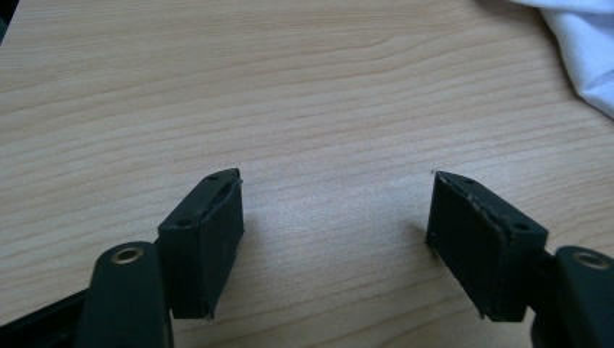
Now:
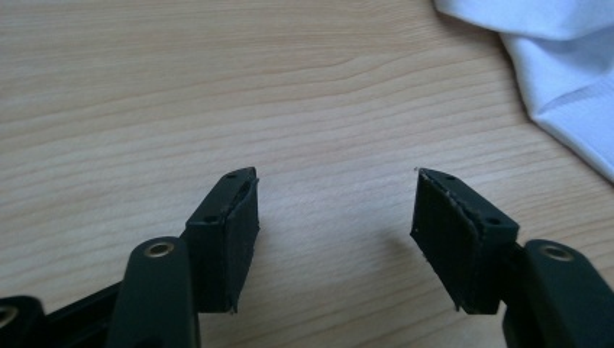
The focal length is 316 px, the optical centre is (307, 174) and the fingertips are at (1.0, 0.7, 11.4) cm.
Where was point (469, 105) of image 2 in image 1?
[511, 82]
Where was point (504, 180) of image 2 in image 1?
[551, 156]
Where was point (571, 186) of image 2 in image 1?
out of view
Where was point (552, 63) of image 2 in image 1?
[601, 37]
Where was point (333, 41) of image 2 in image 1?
[368, 23]
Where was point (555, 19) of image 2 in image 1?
out of view
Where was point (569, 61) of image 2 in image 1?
out of view
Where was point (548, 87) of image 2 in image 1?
[597, 61]
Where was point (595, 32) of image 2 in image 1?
out of view
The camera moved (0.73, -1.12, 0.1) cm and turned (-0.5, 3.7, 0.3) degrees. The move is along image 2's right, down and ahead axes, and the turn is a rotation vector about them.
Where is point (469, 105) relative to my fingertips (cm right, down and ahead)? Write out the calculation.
Match in image 1: (511, 82)
Lens distortion: small
Corrected for the turn = (511, 82) rotated by (0.5, -3.7, -0.3) degrees = (483, 82)
Disparity in y = 82 - 105 = -23 px
Pixels from centre = 82 - 174 = -92 px
Depth = (focal length · move down - pixels from centre · move ahead) / disparity = (316 · (-1.12) - (-92) · 0.1) / (-23) = (-353.92 - (-9.2)) / (-23) = -344.72 / (-23) = 15.0 cm
Right of the camera = (x - centre x) · depth / focal length = (469 - 307) · 15.0 / 316 = 7.7 cm
Down from the camera = (y - centre y) · depth / focal length = (105 - 174) · 15.0 / 316 = -3.3 cm
Offset = (right, down, depth) - fingertips = (7.7, -3.3, 15.0) - (1.0, 0.7, 11.4) = (6.7, -4.0, 3.6) cm
Would closing now pinch that exact spot? no
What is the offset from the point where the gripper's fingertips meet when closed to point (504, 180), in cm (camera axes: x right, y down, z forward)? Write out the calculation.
Match in image 1: (551, 156)
Lens distortion: small
Corrected for the turn = (551, 156) rotated by (0.5, -3.7, -0.3) degrees = (520, 153)
Disparity in y = 153 - 180 = -27 px
Pixels from centre = 153 - 174 = -21 px
Depth = (focal length · move down - pixels from centre · move ahead) / disparity = (316 · (-1.12) - (-21) · 0.1) / (-27) = (-353.92 - (-2.1)) / (-27) = -351.82 / (-27) = 13.0 cm
Right of the camera = (x - centre x) · depth / focal length = (504 - 307) · 13.0 / 316 = 8.1 cm
Down from the camera = (y - centre y) · depth / focal length = (180 - 174) · 13.0 / 316 = 0.2 cm
Offset = (right, down, depth) - fingertips = (8.1, 0.2, 13.0) - (1.0, 0.7, 11.4) = (7.1, -0.5, 1.6) cm
Would closing now pinch that exact spot? no
